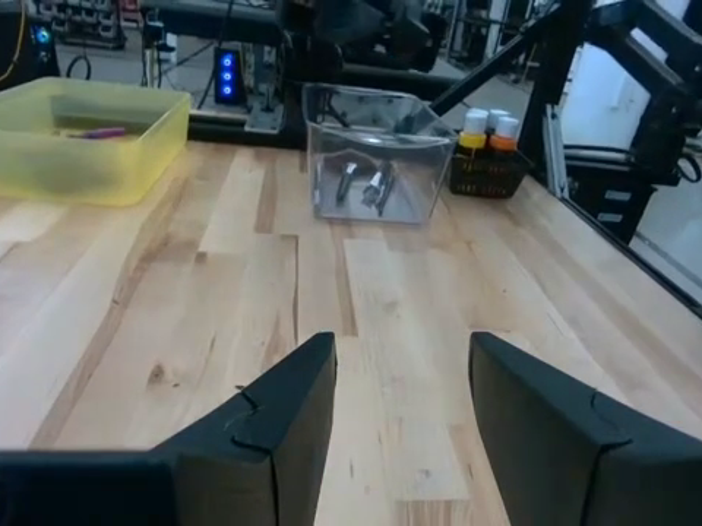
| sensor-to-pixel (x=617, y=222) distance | 31.7 inches |
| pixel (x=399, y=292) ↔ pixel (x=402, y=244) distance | 3.6 inches |
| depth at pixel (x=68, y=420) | 9.9 inches |
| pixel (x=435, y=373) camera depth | 12.4 inches |
